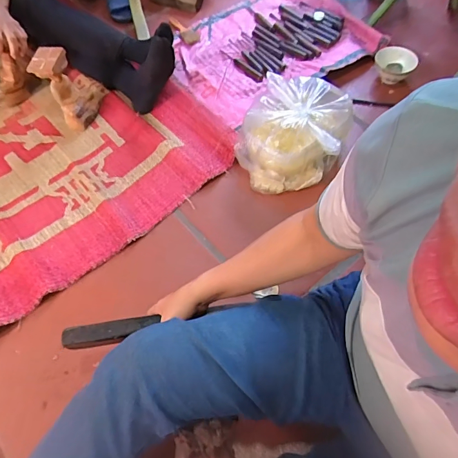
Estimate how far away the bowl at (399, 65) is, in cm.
102.1
